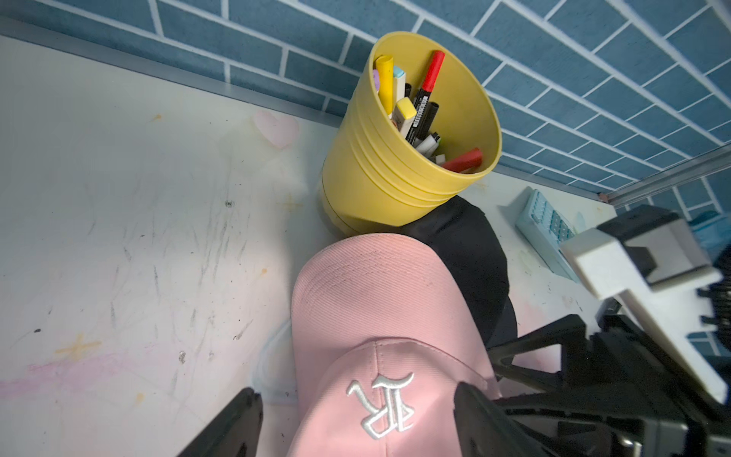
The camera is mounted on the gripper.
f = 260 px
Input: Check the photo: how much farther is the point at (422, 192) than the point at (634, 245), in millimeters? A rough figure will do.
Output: 55 millimetres
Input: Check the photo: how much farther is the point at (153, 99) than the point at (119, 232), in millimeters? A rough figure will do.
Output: 49 millimetres
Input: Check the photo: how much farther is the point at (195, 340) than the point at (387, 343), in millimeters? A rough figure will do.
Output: 40 millimetres
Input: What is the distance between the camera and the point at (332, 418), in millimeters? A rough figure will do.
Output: 154 millimetres
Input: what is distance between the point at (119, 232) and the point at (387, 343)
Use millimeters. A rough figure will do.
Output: 238 millimetres
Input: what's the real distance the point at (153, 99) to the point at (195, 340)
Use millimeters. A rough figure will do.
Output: 236 millimetres
